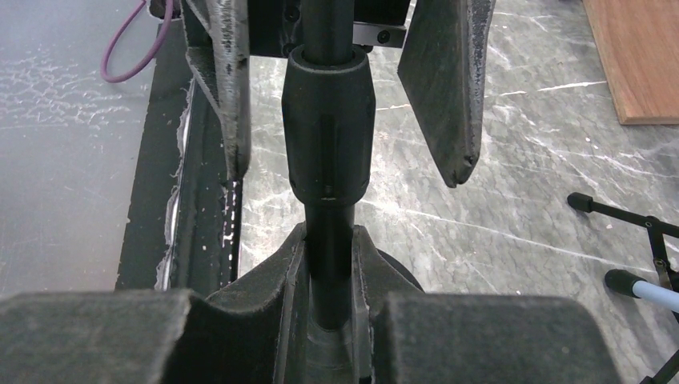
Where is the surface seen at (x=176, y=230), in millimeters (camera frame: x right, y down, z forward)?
(-173, 40, 353)

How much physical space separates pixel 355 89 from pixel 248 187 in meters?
0.297

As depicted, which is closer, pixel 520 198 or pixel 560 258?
pixel 560 258

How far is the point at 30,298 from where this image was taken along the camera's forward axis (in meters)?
0.033

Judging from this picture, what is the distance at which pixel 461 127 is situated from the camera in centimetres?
10.1

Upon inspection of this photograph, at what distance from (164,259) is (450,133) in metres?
0.325

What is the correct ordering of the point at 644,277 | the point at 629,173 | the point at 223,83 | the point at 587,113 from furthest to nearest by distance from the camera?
the point at 587,113
the point at 629,173
the point at 644,277
the point at 223,83

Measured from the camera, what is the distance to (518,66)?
399mm

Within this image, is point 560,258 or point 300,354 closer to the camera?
point 300,354

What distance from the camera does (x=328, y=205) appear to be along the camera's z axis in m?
0.110

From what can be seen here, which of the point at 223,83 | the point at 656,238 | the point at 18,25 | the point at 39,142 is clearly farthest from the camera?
the point at 18,25

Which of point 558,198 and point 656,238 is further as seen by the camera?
point 558,198

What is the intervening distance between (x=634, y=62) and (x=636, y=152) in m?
0.107

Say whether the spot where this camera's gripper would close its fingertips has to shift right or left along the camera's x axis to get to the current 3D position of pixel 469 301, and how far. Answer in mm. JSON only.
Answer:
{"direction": "right", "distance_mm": 18}

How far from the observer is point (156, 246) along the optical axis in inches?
13.62

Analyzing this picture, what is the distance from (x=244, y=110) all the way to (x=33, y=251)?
1.360ft

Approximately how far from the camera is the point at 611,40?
1.266 ft

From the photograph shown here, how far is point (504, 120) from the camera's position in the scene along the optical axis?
37.2cm

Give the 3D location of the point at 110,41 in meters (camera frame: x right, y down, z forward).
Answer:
(-0.326, -0.207, 0.477)

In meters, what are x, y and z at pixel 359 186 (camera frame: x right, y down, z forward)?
(0.005, -0.001, 0.111)

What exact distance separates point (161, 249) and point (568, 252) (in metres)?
0.386

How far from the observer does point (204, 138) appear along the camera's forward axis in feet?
1.307

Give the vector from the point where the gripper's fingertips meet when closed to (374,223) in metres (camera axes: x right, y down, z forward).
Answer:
(0.033, 0.014, 0.189)

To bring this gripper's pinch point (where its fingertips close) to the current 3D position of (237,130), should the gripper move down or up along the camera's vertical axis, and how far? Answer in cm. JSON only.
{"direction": "up", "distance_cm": 3.4}

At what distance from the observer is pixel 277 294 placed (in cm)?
7.6

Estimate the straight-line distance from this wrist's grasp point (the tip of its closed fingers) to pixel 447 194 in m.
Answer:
0.223

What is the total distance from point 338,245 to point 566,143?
333mm
